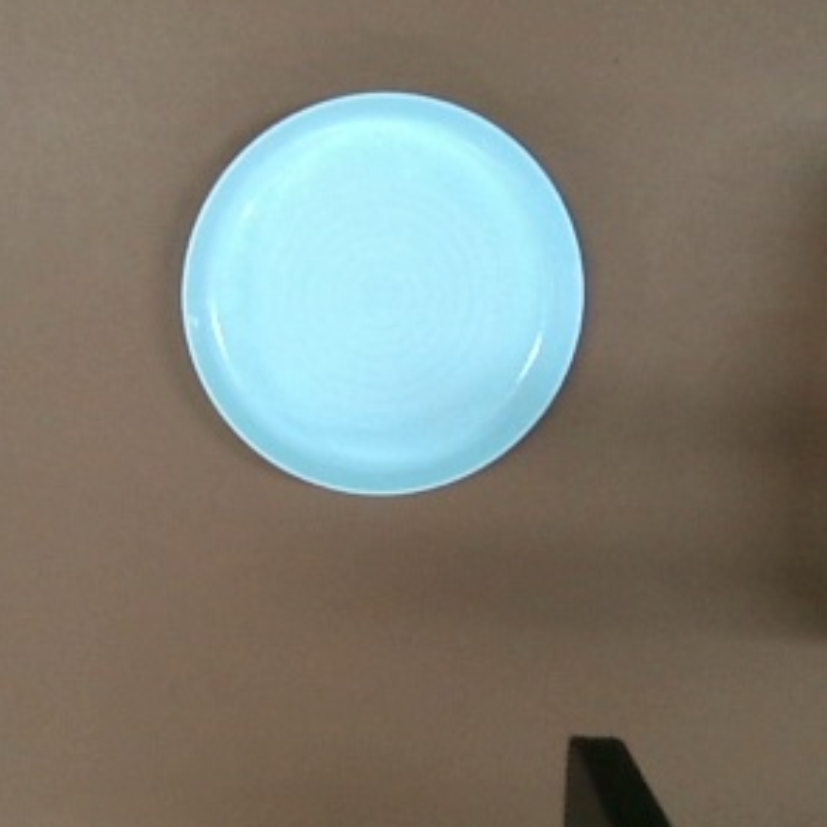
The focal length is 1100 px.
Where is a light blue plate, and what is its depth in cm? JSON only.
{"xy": [379, 272], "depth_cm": 51.9}
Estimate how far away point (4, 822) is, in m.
0.555
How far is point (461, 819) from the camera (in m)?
0.562
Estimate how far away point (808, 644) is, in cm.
55.5
